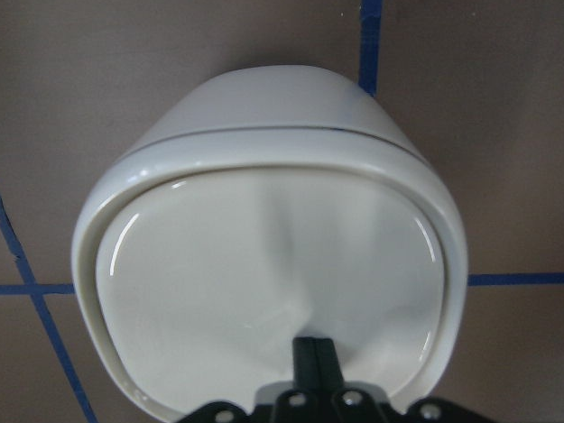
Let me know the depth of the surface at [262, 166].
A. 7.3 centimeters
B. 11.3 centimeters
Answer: B. 11.3 centimeters
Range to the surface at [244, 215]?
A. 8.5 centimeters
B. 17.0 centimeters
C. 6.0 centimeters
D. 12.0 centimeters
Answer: D. 12.0 centimeters
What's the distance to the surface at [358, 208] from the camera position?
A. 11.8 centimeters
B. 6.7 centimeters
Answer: A. 11.8 centimeters
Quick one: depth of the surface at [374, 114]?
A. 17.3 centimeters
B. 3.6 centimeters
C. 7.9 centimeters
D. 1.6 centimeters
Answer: A. 17.3 centimeters
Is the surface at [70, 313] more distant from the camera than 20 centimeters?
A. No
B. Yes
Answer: B. Yes
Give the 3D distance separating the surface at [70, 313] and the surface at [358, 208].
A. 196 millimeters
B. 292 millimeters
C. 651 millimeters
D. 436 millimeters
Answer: B. 292 millimeters
